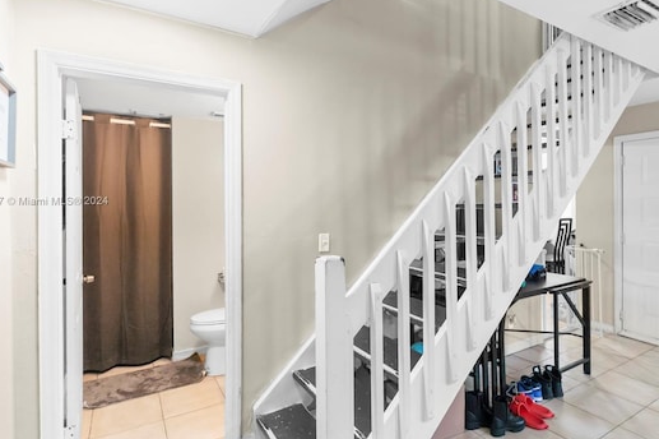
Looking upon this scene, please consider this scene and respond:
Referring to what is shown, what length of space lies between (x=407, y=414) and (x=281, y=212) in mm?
1222

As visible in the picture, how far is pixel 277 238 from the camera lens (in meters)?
2.22

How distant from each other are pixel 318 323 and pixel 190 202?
2670 mm

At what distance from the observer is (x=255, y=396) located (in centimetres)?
221

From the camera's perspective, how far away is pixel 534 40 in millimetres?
3247

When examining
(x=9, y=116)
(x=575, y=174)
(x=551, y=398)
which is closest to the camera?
(x=9, y=116)

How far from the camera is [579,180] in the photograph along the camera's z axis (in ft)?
7.36

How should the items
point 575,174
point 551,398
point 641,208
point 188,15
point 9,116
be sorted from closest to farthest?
point 9,116, point 188,15, point 575,174, point 551,398, point 641,208

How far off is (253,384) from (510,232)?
1655mm

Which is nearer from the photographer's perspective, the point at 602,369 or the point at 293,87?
the point at 293,87

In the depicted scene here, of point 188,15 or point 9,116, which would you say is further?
point 188,15

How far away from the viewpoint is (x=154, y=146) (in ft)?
11.3

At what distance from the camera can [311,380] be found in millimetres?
2147

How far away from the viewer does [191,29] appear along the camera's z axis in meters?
1.96

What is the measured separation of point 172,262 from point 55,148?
202 cm

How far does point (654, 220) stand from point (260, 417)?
3.86 meters

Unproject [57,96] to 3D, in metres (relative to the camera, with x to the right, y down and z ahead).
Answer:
(-1.19, -0.54, 1.71)

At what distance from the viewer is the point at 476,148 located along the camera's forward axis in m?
1.84

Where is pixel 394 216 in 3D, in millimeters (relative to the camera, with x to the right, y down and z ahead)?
(458, -26, 2595)

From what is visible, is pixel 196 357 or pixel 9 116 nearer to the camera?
pixel 9 116

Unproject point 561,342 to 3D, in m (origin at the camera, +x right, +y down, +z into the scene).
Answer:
(2.27, 1.19, 3.59)

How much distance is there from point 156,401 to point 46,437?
3.73 ft

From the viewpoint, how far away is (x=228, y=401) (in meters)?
2.17
